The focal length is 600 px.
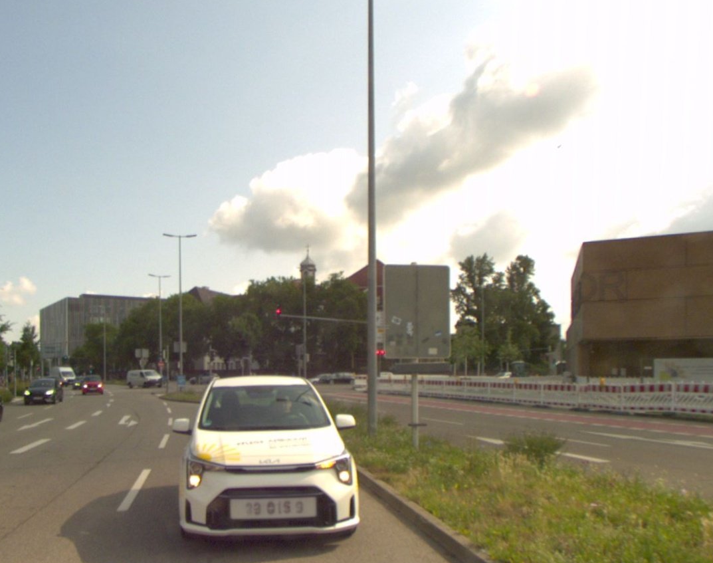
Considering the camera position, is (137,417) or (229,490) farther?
(137,417)

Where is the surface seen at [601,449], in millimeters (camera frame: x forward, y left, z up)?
(13770, -5002, -3637)

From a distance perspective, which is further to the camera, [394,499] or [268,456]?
[394,499]

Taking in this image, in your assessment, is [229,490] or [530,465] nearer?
[229,490]

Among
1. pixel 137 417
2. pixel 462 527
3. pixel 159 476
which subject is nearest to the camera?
pixel 462 527

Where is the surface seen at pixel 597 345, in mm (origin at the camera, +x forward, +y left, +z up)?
(34242, -11838, -3560)

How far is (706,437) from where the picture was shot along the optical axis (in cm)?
1587

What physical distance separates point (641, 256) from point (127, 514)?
2914 cm

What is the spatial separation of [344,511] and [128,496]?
4.36m

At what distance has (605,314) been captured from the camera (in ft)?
102

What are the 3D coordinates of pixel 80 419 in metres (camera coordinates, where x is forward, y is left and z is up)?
(20.63, 10.41, -5.06)

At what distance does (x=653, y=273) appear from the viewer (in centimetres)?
3101

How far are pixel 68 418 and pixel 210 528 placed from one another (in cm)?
2050

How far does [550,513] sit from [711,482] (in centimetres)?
438

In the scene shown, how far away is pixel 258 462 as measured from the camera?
4676 millimetres

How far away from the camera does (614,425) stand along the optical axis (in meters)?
19.1

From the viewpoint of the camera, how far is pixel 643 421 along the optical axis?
20.9 m

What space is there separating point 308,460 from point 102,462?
7387 millimetres

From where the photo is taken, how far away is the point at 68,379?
72316 mm

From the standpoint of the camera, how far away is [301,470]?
15.0 ft

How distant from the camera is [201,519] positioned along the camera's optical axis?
409cm

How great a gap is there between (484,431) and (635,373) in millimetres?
19151

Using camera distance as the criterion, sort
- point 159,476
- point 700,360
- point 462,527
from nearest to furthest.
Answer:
point 462,527
point 159,476
point 700,360
